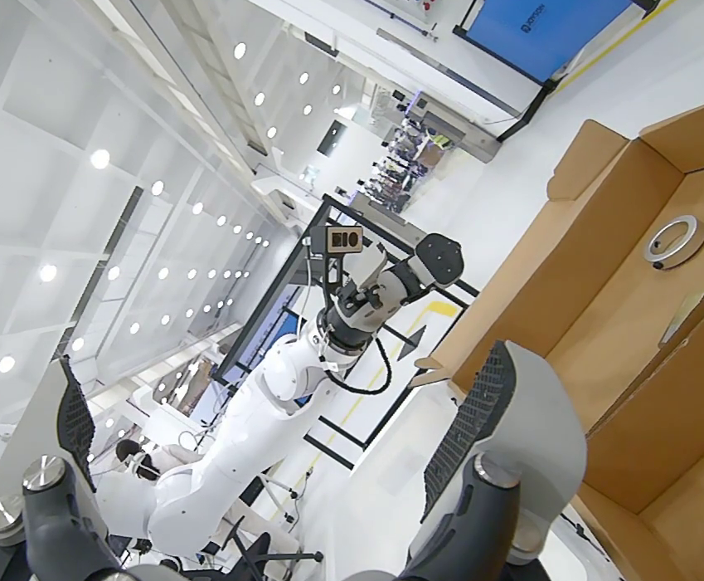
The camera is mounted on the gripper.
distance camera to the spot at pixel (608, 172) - 46 cm
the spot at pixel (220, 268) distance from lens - 550 cm
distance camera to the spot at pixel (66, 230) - 354 cm
